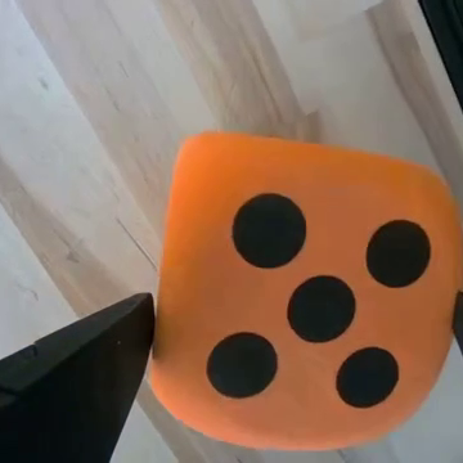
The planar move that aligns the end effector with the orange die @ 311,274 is 0.0 centimeters right and 1.3 centimeters up.
